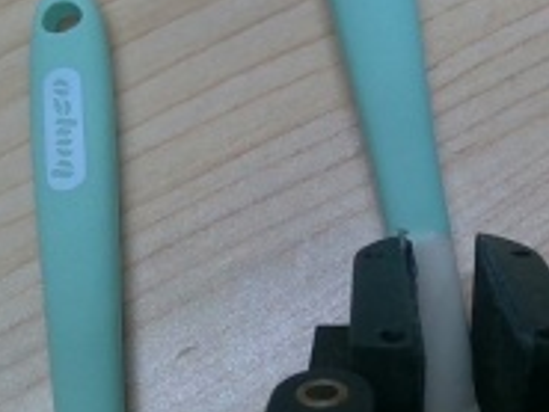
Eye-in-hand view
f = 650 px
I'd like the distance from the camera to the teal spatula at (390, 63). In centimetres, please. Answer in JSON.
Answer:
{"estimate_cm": 10.4}
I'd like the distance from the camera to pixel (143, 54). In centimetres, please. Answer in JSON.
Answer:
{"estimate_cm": 13.8}
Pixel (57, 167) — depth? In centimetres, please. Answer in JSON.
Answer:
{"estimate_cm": 12.3}
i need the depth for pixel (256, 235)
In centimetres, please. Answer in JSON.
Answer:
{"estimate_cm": 12.1}
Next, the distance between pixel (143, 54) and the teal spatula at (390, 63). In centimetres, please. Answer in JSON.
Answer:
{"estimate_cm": 5.6}
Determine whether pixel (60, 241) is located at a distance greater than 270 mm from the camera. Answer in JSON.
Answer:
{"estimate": false}
